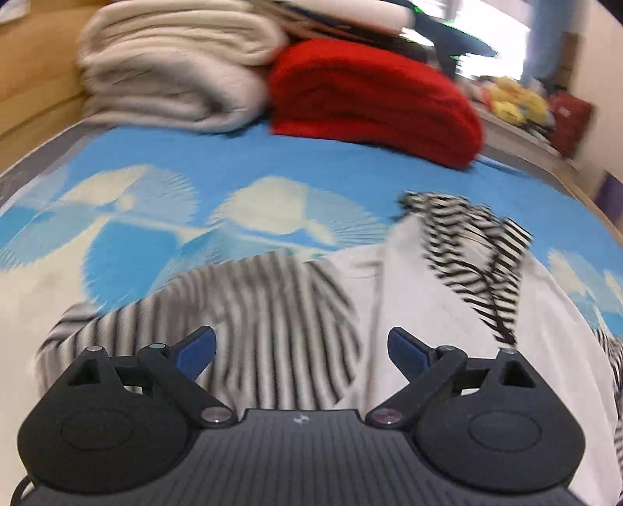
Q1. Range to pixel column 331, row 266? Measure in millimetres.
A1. Approximately 332 mm.

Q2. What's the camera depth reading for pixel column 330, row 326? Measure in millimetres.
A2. Approximately 270 mm.

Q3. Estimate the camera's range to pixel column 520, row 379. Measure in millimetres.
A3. Approximately 70 mm.

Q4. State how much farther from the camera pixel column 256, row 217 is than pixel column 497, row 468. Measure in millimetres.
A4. Approximately 365 mm.

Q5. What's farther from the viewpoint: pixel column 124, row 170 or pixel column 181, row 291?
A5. Pixel column 124, row 170.

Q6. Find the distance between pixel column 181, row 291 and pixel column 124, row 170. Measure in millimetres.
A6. Approximately 425 mm.

